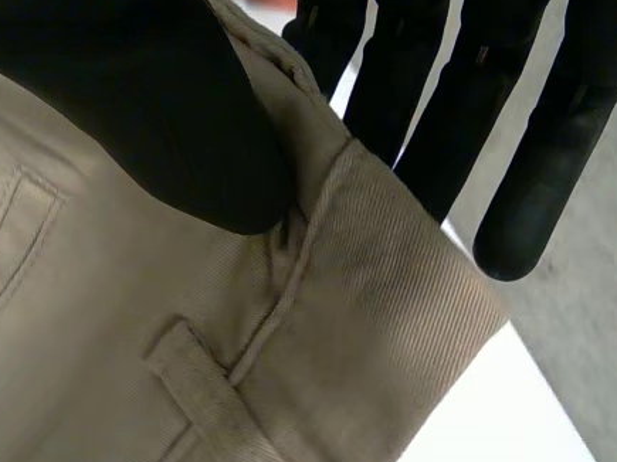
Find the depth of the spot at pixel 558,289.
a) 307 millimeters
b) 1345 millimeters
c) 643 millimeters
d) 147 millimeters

c) 643 millimeters

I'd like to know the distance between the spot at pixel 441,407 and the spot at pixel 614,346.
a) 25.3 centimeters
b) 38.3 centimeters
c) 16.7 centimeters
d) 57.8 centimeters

a) 25.3 centimeters

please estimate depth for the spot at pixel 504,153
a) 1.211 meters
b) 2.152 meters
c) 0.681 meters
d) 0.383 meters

c) 0.681 meters

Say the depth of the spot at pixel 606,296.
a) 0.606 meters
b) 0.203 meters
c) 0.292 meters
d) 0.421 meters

a) 0.606 meters

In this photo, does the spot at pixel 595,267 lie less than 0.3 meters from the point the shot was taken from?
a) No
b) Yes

a) No

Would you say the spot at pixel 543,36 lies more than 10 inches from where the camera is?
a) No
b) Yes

b) Yes

